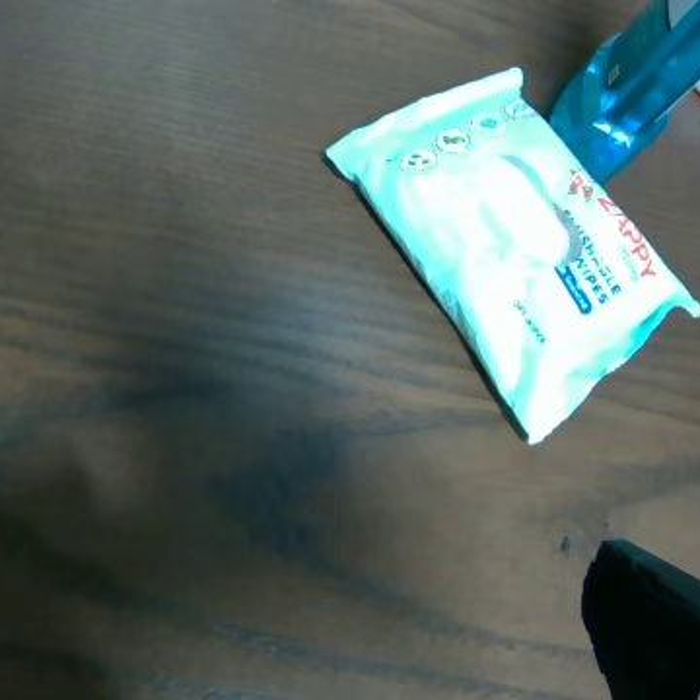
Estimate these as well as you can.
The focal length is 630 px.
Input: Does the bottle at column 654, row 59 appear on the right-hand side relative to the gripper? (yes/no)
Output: Yes
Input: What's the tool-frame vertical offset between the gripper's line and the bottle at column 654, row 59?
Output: Up: 6.8 centimetres
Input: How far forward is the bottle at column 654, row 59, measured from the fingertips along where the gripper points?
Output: 17.8 centimetres
